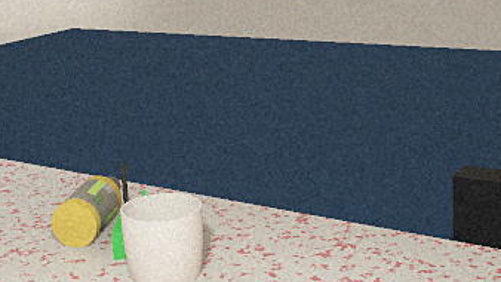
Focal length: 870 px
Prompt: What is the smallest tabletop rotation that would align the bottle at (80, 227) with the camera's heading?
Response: 10°

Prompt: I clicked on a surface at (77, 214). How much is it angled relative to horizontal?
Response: 89°

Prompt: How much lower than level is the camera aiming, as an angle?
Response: 16°

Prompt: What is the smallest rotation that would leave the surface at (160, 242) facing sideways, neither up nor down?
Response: 2°

